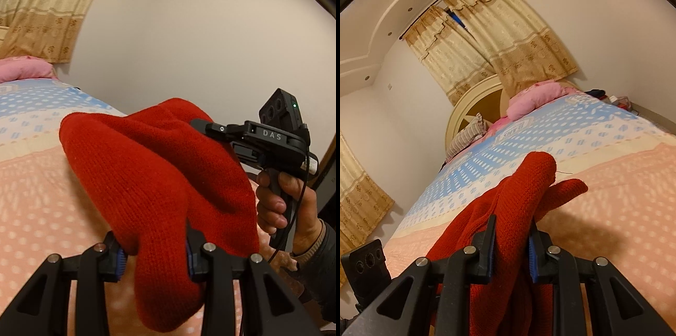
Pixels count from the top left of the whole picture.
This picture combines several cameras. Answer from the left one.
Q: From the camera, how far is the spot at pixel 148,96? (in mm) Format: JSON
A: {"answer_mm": 1378}
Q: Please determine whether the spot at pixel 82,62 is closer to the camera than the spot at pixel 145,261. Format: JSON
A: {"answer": false}
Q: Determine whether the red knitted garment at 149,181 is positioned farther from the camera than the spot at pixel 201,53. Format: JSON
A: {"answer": false}
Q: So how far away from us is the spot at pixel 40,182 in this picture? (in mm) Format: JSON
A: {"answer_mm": 190}
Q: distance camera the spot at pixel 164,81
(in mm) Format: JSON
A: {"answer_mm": 1254}
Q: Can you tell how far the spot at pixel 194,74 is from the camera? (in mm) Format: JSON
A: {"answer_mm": 1102}
